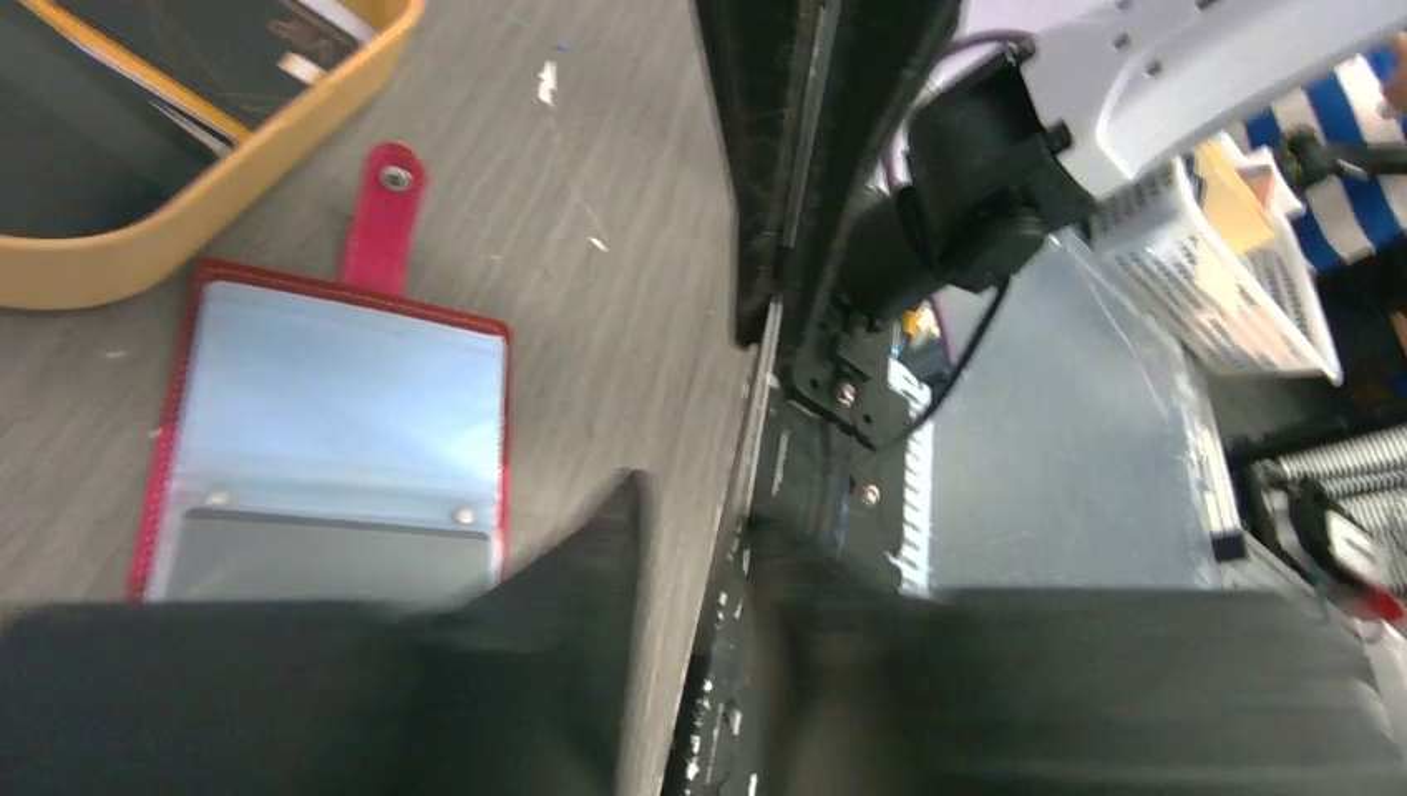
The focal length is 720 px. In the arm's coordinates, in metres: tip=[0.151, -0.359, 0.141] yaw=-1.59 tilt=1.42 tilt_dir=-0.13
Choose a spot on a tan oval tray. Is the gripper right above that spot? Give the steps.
Tan oval tray: pixel (216, 208)
Spot straight below the gripper: (478, 606)
Offset right in the image ≈ -0.106 m
Offset up in the image ≈ 0.094 m
Image right, in the arm's axes = (cos(yaw), sin(yaw)) = (cos(-1.59), sin(-1.59)) = (-0.019, -1.000)
Image up, in the arm's axes = (-sin(yaw), cos(yaw)) = (1.000, -0.019)
Move = offset right × image right + offset up × image up = -0.106 × (-0.019, -1.000) + 0.094 × (1.000, -0.019) = (0.096, 0.104) m
Target = tip + move = (0.151, -0.359) + (0.096, 0.104) = (0.247, -0.255) m
Distance to move = √(0.096² + 0.104²) = 0.142 m
Lined up (within 0.02 m)? 0.142 ≥ 0.02, so no
